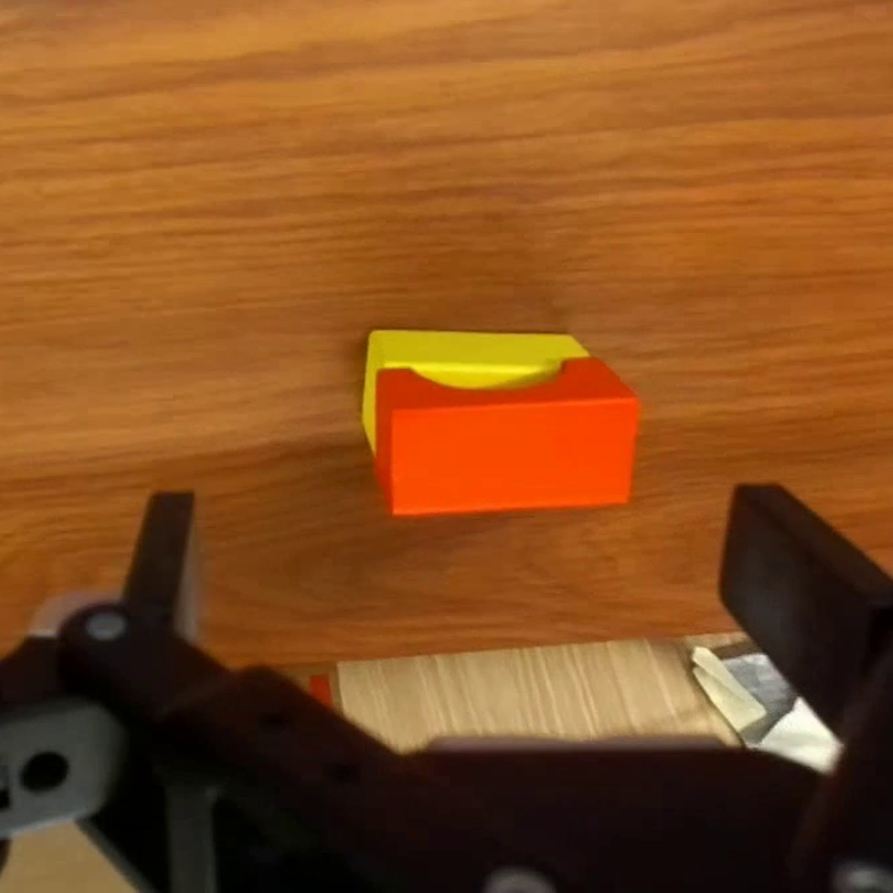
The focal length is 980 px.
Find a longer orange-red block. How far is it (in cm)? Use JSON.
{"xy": [522, 449], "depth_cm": 25.2}
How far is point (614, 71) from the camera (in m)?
0.269
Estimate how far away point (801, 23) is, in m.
0.267
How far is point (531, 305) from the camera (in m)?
0.295
